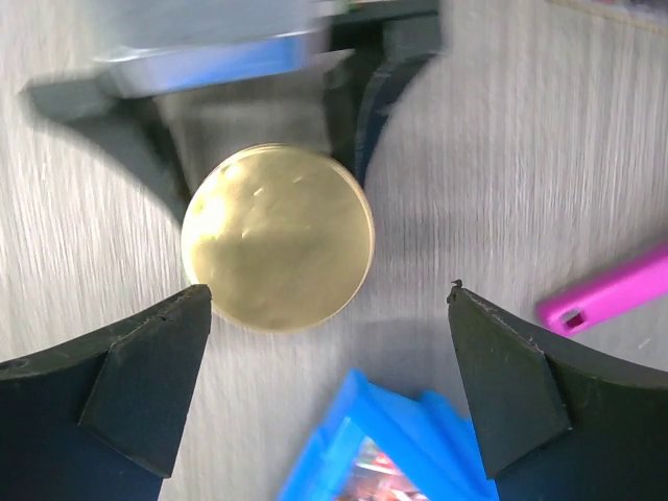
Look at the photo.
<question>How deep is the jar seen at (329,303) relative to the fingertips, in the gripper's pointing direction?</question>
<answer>Around 1.8 centimeters</answer>
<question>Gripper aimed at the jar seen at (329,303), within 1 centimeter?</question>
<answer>No</answer>
